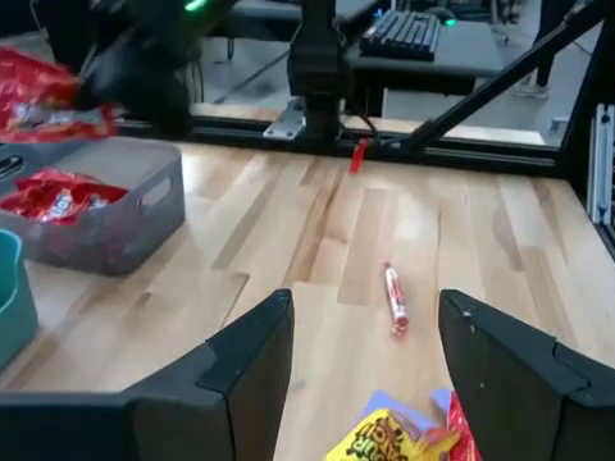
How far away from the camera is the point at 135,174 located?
0.523m

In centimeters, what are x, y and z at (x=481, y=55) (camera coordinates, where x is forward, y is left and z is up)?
(89.1, -38.3, 38.5)

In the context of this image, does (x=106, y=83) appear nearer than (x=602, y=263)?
Yes

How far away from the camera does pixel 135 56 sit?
0.850ft

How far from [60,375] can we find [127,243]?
0.414 feet

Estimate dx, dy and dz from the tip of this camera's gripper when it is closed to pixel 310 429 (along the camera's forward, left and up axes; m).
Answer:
(0.166, 0.014, -0.113)

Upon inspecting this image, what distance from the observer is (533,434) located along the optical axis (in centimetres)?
6.3

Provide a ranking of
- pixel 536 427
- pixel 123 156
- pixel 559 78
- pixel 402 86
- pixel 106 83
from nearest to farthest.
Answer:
pixel 536 427
pixel 106 83
pixel 123 156
pixel 402 86
pixel 559 78

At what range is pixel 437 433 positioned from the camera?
24.9cm

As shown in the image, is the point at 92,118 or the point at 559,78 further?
the point at 559,78

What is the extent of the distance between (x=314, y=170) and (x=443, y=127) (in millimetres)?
187

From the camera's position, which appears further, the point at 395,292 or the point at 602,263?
the point at 602,263

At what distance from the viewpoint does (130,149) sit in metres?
0.522

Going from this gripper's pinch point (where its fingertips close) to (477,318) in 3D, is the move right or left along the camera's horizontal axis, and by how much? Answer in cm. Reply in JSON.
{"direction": "right", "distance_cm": 1.9}

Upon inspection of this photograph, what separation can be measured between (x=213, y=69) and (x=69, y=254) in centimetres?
409.4

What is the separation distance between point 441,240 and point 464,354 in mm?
377

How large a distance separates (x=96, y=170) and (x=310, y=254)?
0.314 m

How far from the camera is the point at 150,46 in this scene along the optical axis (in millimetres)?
277

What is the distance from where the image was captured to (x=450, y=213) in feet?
1.611

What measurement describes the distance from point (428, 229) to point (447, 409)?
23.1cm

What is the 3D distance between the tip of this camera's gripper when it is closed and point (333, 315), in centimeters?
25.6

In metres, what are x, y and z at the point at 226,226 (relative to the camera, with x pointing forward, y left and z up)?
(0.475, 0.091, 0.005)

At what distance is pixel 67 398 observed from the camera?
36mm

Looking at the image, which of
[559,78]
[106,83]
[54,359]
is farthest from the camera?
[559,78]

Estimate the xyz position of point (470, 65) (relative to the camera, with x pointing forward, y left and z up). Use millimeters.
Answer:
(827, -334, 335)

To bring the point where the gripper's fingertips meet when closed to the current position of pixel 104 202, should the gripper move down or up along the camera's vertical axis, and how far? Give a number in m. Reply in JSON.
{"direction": "up", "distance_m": 0.048}

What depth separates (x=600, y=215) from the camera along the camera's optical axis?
47.0 centimetres
